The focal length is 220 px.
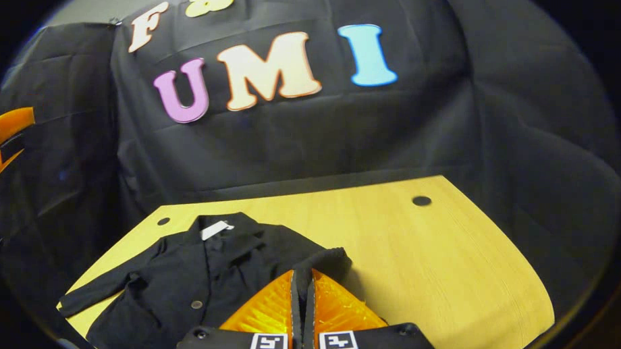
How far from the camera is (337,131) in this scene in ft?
2.693

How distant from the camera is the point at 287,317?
0.080m

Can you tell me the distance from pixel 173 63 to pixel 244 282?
100.3 cm

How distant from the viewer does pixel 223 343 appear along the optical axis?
0.052 m

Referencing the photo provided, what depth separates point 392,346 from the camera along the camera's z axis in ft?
0.163

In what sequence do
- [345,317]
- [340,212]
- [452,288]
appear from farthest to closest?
1. [340,212]
2. [452,288]
3. [345,317]

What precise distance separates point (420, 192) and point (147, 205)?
1.289m

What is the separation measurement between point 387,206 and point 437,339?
1.267 ft

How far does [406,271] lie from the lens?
0.310 m

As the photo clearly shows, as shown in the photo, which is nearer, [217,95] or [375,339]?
[375,339]

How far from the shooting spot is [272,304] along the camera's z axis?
0.091 meters

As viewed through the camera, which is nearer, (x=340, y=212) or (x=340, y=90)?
(x=340, y=212)

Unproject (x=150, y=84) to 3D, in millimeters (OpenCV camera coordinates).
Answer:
(-727, -513, 762)

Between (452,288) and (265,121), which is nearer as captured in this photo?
(452,288)

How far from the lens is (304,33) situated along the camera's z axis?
26.88 inches

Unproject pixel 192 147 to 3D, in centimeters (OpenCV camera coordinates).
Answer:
(-51.3, -14.8, 87.4)

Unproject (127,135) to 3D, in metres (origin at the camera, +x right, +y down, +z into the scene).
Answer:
(-0.940, -0.269, 0.850)

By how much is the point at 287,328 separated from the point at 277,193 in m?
0.873

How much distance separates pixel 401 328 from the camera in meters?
0.060

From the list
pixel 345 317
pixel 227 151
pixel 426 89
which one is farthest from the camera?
pixel 227 151

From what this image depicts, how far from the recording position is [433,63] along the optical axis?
0.679 metres

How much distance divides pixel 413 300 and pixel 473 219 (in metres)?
0.277

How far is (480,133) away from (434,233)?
0.721 meters
